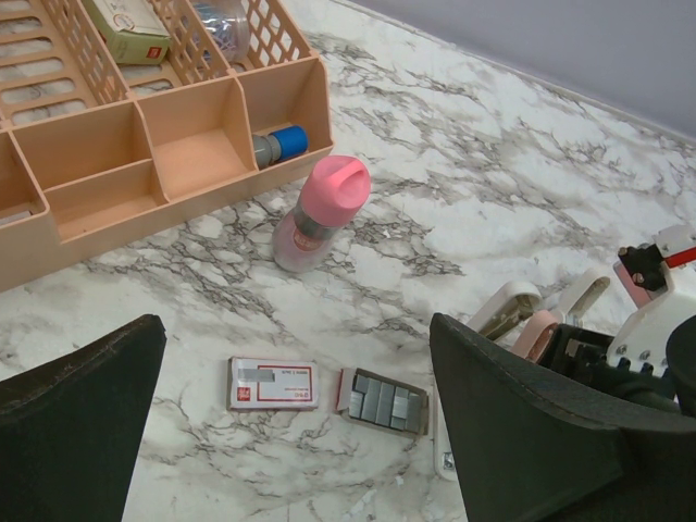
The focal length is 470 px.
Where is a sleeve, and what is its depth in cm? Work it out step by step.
Pixel: (273, 383)
Endpoints: (227, 383), (318, 383)
Apparent size = 318 - 227 = 91 px
Actual size: about 6.9 cm
Distance = focal length * actual size / apparent size = 470 * 6.9 / 91 = 35.6 cm
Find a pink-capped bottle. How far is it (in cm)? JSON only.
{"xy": [321, 212], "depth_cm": 32.0}
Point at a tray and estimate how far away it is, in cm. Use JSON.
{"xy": [98, 223], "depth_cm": 36.3}
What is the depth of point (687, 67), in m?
0.639
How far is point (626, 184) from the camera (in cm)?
63.4
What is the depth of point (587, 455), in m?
0.064
